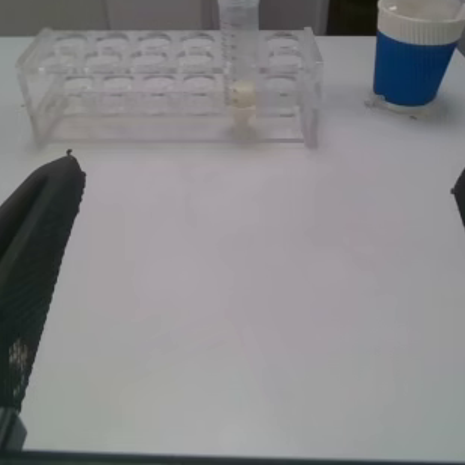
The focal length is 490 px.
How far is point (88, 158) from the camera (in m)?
0.400
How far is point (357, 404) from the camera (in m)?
0.239
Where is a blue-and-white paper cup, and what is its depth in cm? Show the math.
Pixel: (417, 41)
Opposite edges: (377, 40), (449, 63)
Size in pixels = √((449 - 377)² + (63 - 40)²) = 76 px
True size ≈ 6.5 cm
Distance from the camera = focal length · true size / size in pixels = 490 · 6.5 / 76 = 41.9 cm
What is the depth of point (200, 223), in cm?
33.9
